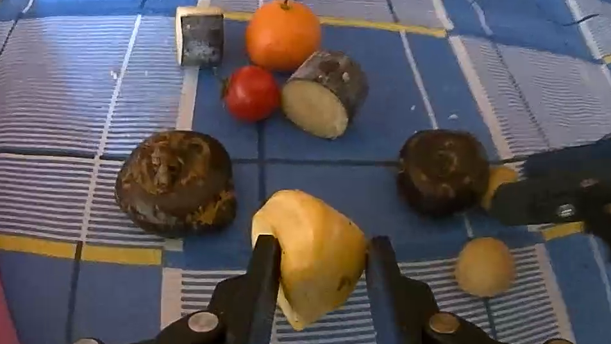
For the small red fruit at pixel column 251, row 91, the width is 1.0 in.
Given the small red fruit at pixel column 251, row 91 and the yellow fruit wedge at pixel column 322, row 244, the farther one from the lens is the small red fruit.
